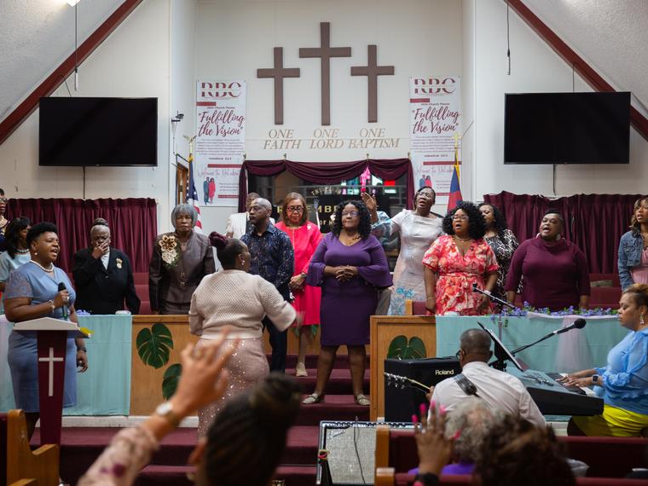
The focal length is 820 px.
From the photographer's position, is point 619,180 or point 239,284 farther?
point 619,180

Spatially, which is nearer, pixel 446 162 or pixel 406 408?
pixel 406 408

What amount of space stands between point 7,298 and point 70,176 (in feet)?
21.0

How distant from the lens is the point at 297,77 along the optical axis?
501 inches

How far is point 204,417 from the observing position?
438cm

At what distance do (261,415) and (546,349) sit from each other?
4595 mm

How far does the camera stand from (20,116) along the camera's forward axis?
10710mm

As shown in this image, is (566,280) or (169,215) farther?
(169,215)

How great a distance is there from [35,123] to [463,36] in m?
6.32

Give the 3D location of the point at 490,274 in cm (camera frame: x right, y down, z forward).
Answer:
(121, 23, 597)

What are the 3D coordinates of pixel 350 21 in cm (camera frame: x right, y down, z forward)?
(41, -346, 1278)

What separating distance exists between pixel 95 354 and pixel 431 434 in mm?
4236

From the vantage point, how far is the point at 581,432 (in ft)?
15.7

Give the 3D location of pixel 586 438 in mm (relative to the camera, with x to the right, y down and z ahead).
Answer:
(1133, 846, 3542)

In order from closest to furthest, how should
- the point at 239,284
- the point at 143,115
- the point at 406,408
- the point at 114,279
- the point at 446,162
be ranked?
the point at 239,284 < the point at 406,408 < the point at 114,279 < the point at 143,115 < the point at 446,162

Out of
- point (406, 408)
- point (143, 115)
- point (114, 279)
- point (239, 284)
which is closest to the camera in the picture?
point (239, 284)

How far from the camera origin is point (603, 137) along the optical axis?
10.2 metres

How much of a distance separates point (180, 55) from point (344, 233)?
6532 mm

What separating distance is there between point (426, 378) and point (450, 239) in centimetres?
139

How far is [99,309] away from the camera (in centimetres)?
631

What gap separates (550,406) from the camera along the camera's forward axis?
4.44m

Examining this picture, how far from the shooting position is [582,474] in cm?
326

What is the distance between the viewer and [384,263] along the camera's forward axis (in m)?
5.96
